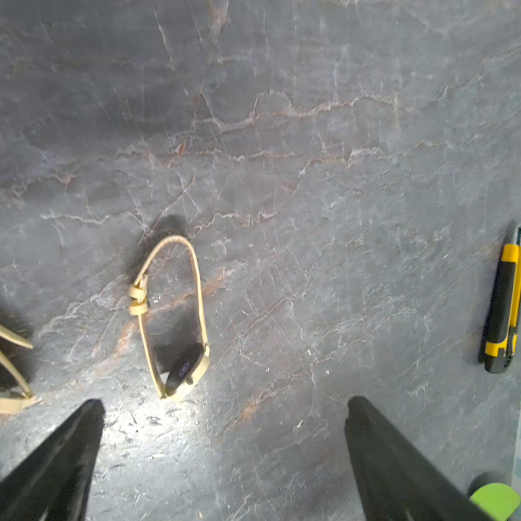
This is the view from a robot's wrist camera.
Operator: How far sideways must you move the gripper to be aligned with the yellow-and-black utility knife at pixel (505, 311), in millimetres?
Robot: right: 326
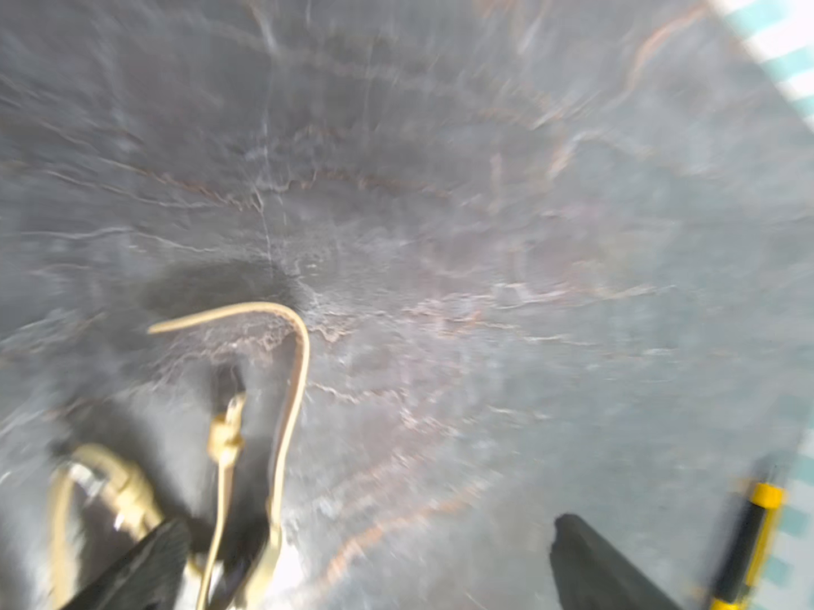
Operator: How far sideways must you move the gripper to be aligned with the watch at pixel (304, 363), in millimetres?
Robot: left: 24
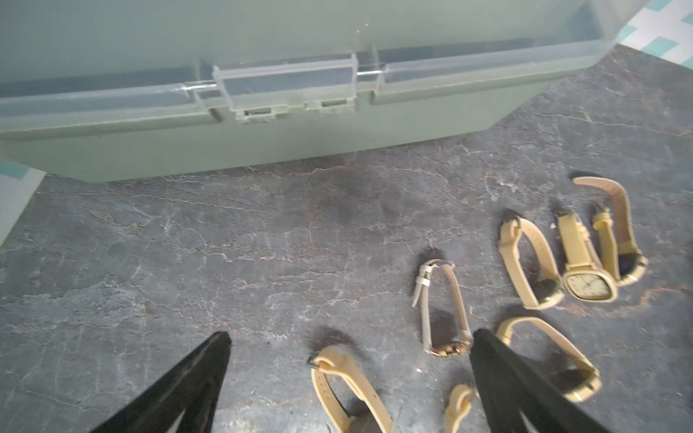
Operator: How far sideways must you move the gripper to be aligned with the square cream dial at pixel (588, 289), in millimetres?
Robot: right: 228
